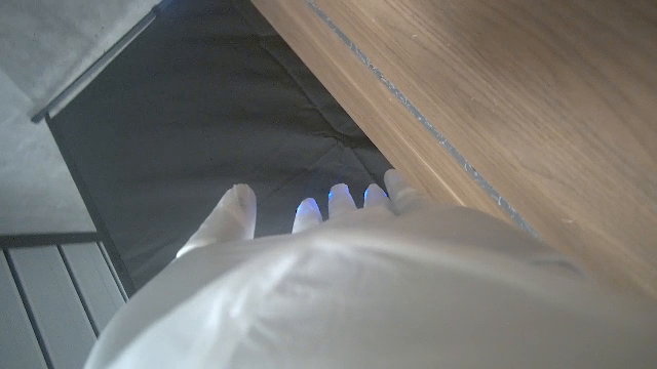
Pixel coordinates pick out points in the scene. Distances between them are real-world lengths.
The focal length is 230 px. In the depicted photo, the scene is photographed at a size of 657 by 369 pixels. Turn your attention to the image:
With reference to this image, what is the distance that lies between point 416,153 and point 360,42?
7.55 inches

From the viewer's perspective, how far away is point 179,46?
763 millimetres

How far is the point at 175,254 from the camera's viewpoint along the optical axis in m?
0.675

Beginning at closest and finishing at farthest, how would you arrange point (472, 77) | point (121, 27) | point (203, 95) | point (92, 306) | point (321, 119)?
point (472, 77) → point (321, 119) → point (203, 95) → point (121, 27) → point (92, 306)

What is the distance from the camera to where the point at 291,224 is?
62.5cm

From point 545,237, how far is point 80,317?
1.731 metres

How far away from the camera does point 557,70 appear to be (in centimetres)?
14.7

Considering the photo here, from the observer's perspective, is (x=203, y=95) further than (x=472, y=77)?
Yes

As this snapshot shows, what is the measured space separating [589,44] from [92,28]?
1218 mm

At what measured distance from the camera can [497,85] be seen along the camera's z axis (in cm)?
18.9

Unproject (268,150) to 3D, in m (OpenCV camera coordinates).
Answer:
(-0.158, -0.107, 0.659)

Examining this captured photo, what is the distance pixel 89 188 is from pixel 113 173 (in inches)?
3.98

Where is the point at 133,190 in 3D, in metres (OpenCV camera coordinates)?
(-0.601, -0.001, 0.725)

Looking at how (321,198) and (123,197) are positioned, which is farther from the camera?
(123,197)

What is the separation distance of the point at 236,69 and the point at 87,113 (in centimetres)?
56.9

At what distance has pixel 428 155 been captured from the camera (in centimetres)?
37.1

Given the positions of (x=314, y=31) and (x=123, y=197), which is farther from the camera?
(x=123, y=197)

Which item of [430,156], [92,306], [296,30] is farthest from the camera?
[92,306]

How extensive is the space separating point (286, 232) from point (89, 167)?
0.720 metres

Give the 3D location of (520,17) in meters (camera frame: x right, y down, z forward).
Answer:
(0.126, -0.101, 0.146)

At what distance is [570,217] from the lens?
213 mm

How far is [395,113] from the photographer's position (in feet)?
1.234

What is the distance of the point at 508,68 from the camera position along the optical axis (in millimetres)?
173
